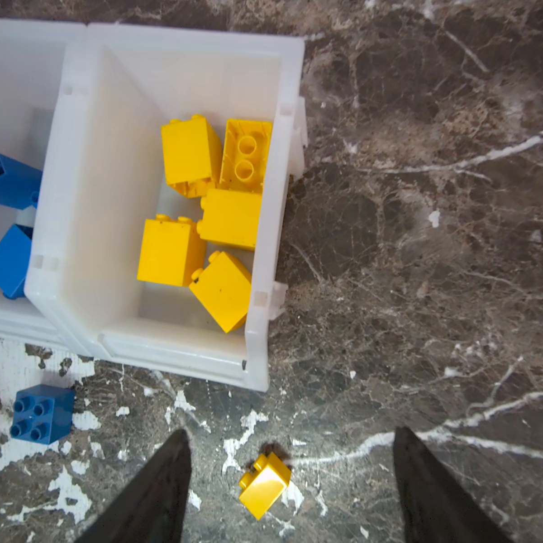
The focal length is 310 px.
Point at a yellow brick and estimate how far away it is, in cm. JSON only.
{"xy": [173, 245], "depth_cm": 20.0}
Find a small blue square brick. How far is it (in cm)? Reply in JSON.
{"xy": [43, 404], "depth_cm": 21.8}
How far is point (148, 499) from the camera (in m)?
0.068
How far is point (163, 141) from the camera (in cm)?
20.4
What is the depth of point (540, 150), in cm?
21.2
